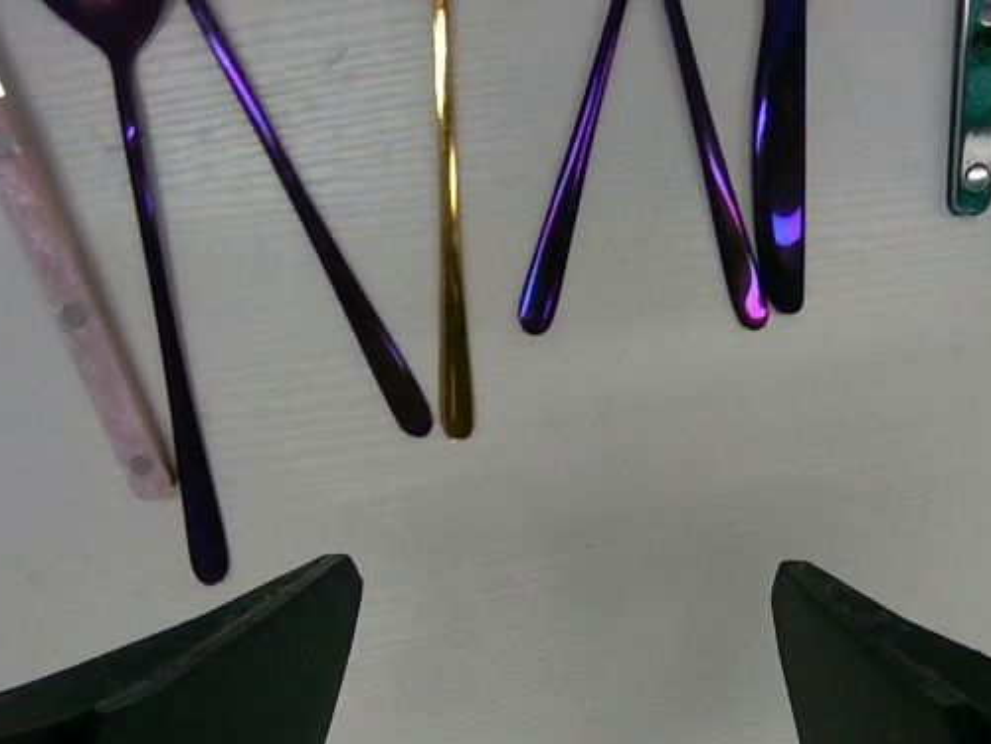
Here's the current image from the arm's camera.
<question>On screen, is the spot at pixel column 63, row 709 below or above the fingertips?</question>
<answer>below</answer>
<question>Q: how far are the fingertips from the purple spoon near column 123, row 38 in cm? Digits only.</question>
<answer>19.1</answer>
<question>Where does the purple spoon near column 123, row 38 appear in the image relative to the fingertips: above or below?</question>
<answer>above</answer>
